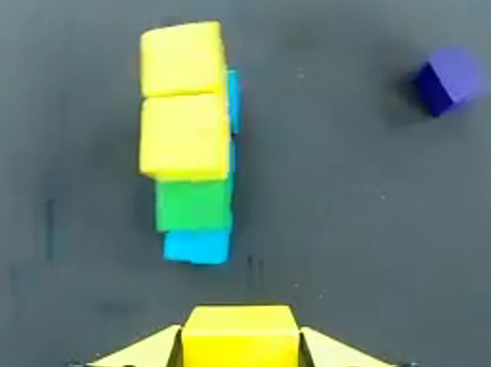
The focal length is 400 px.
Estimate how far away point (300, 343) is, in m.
0.10
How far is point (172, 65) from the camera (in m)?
0.16
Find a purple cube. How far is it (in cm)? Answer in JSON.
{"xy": [453, 77], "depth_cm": 20.4}
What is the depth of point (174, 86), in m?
0.16
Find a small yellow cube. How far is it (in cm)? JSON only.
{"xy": [180, 56], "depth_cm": 15.8}
